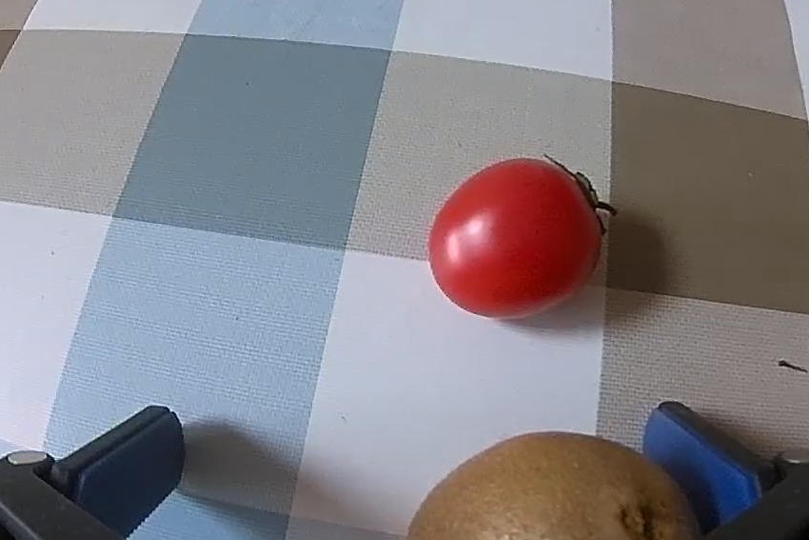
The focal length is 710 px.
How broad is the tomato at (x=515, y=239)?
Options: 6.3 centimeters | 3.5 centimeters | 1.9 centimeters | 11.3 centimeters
3.5 centimeters
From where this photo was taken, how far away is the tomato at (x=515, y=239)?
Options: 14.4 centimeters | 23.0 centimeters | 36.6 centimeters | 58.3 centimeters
14.4 centimeters
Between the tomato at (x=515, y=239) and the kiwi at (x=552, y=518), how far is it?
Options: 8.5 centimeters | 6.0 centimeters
6.0 centimeters
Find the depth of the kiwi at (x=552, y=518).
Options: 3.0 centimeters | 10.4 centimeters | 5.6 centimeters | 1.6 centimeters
10.4 centimeters
